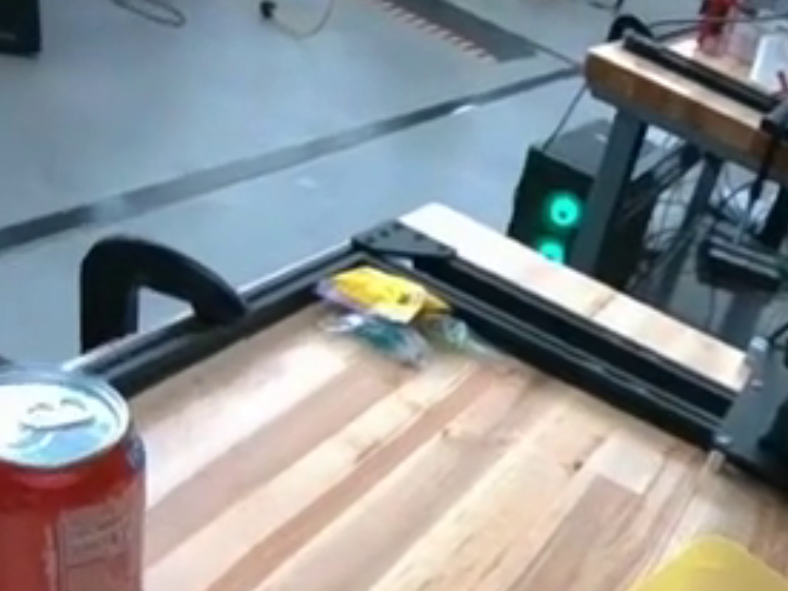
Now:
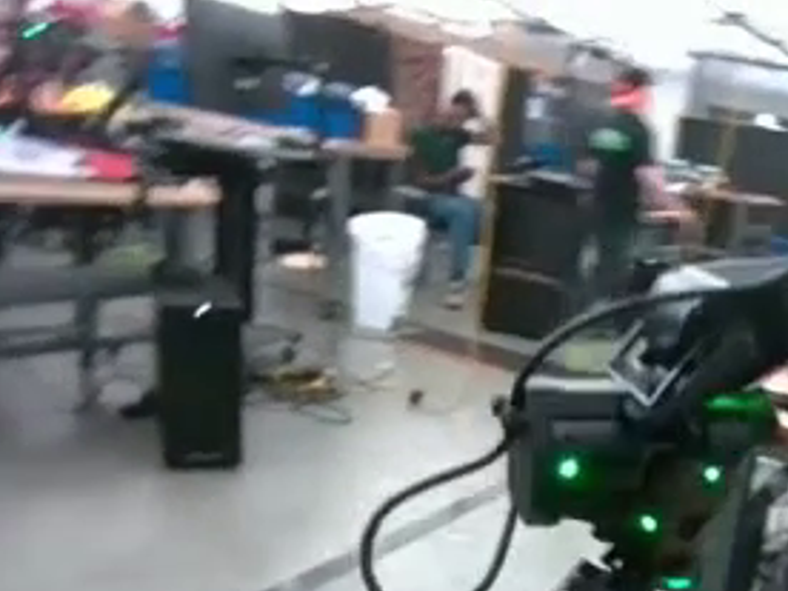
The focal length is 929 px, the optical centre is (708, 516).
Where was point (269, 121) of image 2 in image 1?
out of view
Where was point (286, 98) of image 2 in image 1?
out of view
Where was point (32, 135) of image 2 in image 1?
out of view
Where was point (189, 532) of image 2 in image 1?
out of view
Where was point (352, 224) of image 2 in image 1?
out of view
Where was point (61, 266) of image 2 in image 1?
out of view
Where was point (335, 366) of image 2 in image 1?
out of view
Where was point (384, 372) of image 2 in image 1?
out of view
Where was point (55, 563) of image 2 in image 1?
out of view
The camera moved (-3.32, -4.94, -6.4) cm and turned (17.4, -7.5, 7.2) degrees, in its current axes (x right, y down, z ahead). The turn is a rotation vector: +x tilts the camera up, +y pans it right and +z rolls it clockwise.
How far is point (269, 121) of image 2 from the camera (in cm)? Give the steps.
In image 1: out of view, so can't triangulate
Depth ≈ 449.6 cm
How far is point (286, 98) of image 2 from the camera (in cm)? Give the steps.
In image 1: out of view, so can't triangulate
Depth ≈ 453.4 cm
